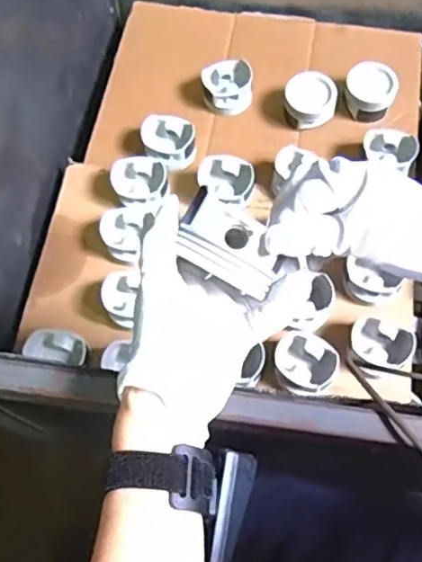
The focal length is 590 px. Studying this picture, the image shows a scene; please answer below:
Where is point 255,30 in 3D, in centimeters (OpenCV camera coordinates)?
(7.3, -41.4, 97.3)

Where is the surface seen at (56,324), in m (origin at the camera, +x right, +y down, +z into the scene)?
(-0.206, 0.057, 0.797)

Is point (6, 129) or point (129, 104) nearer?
point (6, 129)

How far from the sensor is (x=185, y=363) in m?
0.382

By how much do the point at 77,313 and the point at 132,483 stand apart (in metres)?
0.498

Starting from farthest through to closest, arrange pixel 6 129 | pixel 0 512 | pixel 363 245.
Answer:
pixel 0 512
pixel 6 129
pixel 363 245

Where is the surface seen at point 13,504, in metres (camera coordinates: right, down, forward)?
(-0.366, 0.413, 1.115)

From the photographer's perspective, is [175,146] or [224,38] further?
[224,38]

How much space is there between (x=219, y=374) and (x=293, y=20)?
76.5cm

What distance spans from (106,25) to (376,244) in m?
0.765

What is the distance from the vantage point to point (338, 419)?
39.9cm

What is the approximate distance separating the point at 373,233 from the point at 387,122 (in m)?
0.585

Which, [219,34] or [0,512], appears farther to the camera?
[0,512]

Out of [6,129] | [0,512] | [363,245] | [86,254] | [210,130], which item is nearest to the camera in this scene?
[363,245]

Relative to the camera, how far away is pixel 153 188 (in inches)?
32.92

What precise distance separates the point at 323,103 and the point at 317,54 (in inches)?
5.87

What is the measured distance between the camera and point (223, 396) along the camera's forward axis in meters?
0.397

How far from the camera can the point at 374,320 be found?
0.744 meters

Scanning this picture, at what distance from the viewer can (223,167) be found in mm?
826

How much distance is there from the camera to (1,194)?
74.5 cm

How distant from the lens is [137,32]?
98.9cm

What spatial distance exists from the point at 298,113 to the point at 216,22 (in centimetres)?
25.0

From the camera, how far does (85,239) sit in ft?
2.756
